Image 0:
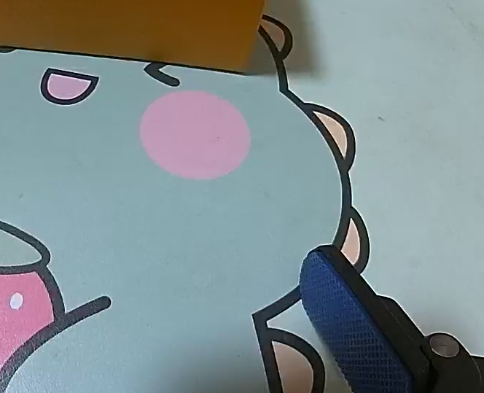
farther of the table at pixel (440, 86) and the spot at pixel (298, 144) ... The table at pixel (440, 86)
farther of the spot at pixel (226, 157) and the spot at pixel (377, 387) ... The spot at pixel (226, 157)
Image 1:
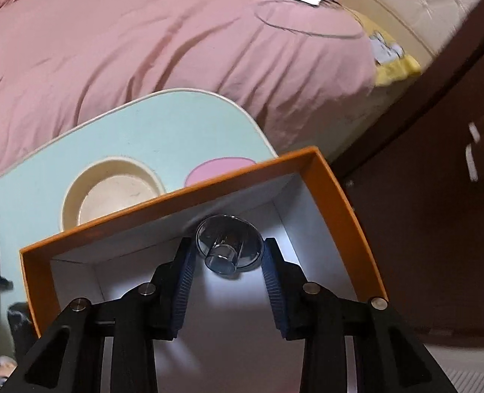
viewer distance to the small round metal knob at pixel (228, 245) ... 112 mm
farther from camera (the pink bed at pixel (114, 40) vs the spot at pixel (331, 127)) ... The spot at pixel (331, 127)
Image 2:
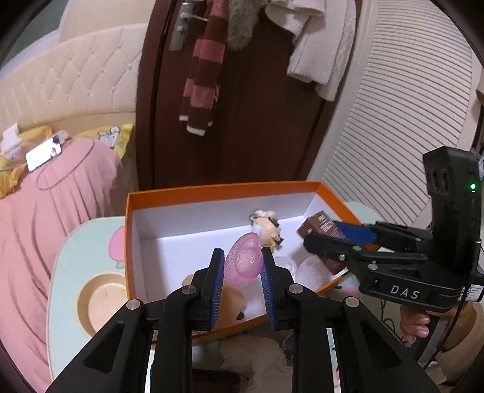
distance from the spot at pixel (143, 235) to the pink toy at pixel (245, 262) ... 130 mm
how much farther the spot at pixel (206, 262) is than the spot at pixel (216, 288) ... 105 mm
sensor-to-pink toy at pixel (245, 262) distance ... 100 mm
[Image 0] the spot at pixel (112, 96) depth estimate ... 142 mm
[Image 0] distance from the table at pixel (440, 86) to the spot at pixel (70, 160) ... 160 mm
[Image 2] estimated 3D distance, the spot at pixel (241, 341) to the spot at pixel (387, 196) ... 663 mm
